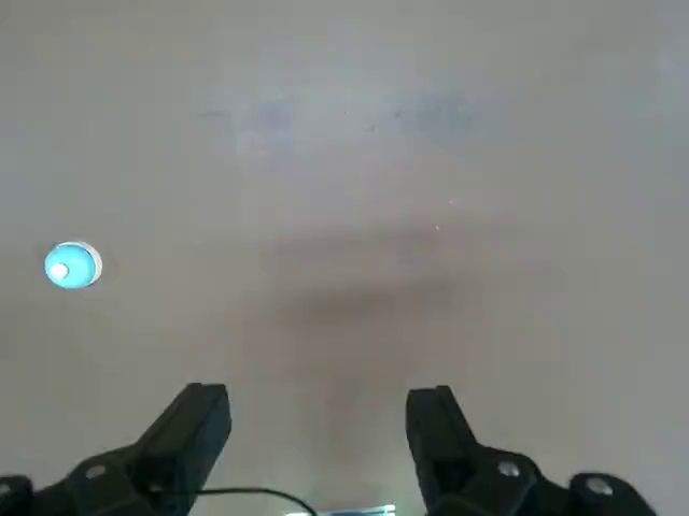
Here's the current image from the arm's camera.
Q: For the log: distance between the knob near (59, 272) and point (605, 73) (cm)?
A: Estimated: 73.5 cm.
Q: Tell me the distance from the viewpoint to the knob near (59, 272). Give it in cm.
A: That's 52.8 cm.
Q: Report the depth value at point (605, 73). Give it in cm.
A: 51.7 cm, roughly.
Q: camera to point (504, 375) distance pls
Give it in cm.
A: Depth: 61.2 cm.
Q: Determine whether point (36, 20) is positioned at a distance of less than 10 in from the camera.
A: nope
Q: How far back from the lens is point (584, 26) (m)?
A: 0.504 m from the camera.
